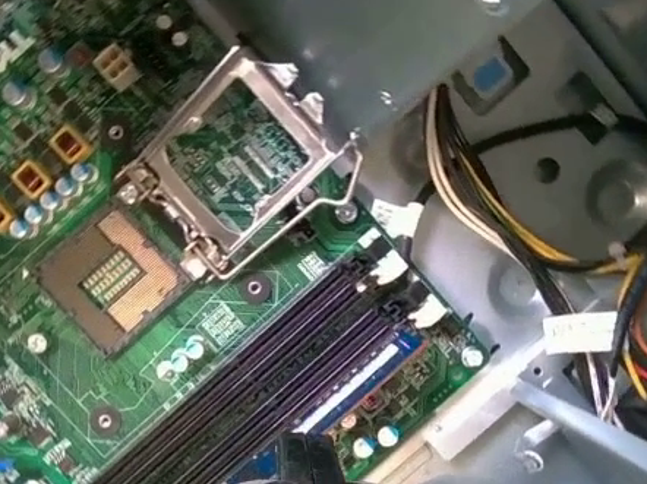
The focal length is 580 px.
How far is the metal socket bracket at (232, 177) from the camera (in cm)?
19.6
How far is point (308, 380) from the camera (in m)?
0.210
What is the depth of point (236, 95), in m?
0.206
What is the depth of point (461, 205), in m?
0.212
